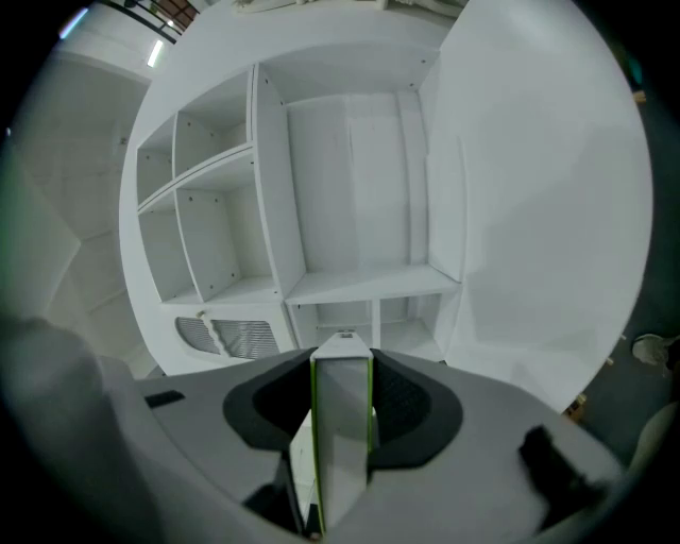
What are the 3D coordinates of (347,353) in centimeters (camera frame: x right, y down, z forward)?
(0.4, 5.0, 9.0)

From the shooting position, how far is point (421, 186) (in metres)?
0.508

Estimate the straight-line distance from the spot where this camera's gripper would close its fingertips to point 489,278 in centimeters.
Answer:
38.3

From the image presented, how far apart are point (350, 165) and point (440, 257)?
1.499 ft

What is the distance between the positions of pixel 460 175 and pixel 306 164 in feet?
1.677

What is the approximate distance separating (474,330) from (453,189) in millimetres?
387

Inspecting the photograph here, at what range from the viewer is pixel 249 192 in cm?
55.9

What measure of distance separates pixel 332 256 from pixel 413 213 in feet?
1.166

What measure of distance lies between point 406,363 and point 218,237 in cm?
72.5

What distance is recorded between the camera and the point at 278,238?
42.0 centimetres

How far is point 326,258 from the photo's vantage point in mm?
641

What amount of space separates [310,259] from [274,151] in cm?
40.8

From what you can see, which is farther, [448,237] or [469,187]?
[448,237]

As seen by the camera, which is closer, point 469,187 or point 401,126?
point 469,187

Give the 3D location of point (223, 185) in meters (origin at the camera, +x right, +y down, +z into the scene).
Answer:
(-0.430, -0.313, 0.467)

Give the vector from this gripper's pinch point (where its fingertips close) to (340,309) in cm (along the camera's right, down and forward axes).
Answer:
(0.3, 12.0, 59.7)

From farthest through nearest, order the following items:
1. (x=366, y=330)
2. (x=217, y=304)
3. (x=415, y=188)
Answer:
(x=366, y=330) → (x=415, y=188) → (x=217, y=304)

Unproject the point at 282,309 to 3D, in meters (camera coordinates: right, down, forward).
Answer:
(-0.162, 0.106, 0.417)

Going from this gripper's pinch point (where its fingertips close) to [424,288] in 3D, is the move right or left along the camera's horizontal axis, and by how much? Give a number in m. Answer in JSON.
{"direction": "right", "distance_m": 0.228}

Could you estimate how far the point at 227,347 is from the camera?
1.637 ft

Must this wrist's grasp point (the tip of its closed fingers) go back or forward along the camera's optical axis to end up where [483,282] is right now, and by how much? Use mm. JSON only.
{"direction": "forward", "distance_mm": 195}

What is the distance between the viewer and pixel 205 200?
464mm

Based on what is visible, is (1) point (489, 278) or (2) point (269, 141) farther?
(2) point (269, 141)

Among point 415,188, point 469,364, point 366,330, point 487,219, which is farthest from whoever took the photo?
point 366,330

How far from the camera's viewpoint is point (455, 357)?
40.6 cm

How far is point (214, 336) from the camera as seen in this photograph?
478mm

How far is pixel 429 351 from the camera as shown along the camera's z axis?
0.502 meters
